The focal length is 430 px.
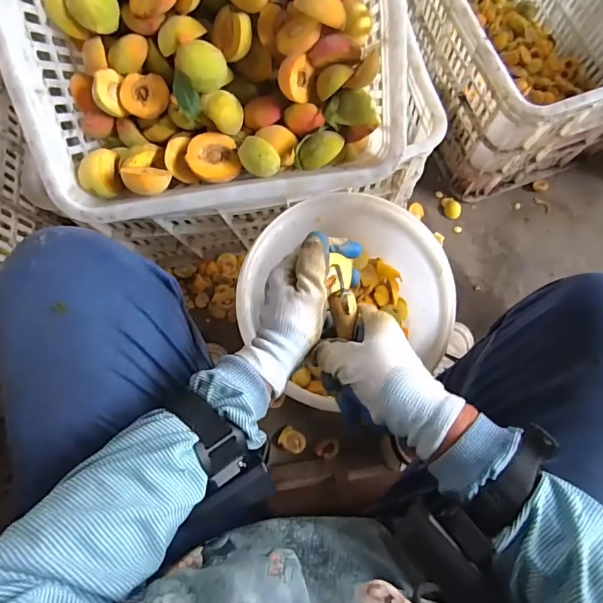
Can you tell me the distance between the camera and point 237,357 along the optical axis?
0.372 m

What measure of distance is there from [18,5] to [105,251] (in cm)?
24.5

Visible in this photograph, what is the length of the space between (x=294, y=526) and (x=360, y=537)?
0.052 meters

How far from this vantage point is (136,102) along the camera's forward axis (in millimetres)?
458

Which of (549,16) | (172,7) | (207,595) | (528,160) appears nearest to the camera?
(207,595)

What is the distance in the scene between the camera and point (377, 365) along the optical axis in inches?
13.41

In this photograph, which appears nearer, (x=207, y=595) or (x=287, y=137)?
(x=207, y=595)

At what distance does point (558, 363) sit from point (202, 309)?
57.4cm

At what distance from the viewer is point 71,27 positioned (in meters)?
0.440

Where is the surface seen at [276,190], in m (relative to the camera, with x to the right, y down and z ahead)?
(-0.023, -0.119, 0.444)

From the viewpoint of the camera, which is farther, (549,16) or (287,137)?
(549,16)

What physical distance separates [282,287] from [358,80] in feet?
0.755

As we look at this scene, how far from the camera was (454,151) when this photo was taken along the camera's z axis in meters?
0.727

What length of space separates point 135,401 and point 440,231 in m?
0.619

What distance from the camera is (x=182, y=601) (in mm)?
272

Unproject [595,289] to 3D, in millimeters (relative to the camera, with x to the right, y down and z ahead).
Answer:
(232, -12, 324)

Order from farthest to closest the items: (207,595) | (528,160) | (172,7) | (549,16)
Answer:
(549,16) > (528,160) > (172,7) > (207,595)

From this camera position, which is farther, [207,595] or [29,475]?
[29,475]

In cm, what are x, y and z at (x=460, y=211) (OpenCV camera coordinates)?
(30.4, -17.5, 78.0)

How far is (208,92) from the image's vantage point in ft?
1.446

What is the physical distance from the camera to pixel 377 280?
26.62 inches

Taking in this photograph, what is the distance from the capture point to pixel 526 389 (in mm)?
348
